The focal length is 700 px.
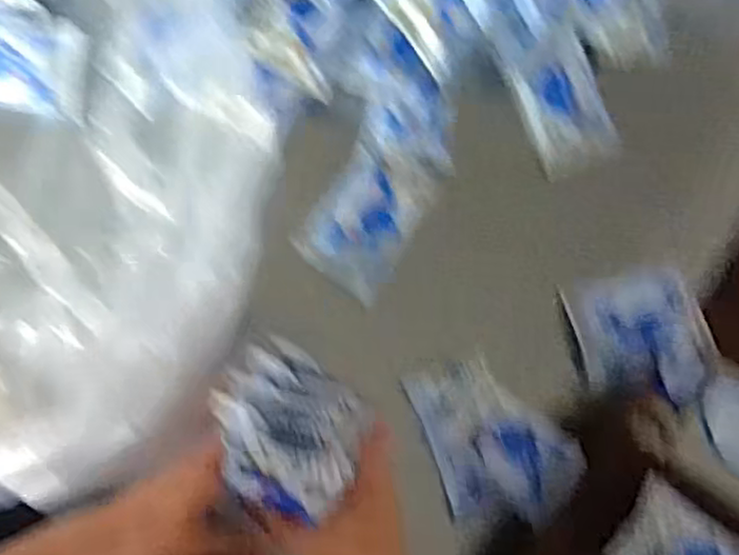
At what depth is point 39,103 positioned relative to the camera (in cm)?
62.5

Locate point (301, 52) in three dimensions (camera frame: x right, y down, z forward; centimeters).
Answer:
(-6.6, -21.5, 66.1)

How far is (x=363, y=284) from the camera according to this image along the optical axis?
69.2cm

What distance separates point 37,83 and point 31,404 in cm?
29.2

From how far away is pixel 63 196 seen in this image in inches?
25.31

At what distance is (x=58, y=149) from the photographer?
631 mm

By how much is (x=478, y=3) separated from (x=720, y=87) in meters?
0.41

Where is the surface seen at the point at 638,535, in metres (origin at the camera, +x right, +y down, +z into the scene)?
(0.238, 0.230, 0.665)

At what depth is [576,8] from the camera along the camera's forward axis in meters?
0.71

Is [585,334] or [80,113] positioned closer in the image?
[80,113]

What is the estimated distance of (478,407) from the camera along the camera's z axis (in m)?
0.69

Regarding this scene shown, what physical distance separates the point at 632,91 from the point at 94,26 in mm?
728

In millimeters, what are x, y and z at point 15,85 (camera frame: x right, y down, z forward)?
(-326, -176, 614)

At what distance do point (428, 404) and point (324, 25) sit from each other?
38.1cm

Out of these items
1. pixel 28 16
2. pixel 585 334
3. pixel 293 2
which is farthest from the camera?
pixel 585 334

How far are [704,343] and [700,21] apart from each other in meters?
0.42

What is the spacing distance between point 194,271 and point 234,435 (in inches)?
8.91

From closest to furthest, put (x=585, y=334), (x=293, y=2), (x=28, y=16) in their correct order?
(x=28, y=16) → (x=293, y=2) → (x=585, y=334)

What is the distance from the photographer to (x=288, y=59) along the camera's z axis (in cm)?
65.9

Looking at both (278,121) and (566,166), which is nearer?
(278,121)

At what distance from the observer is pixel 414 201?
0.70m

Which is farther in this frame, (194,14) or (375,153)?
(375,153)

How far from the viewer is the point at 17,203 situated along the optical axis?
2.015 ft
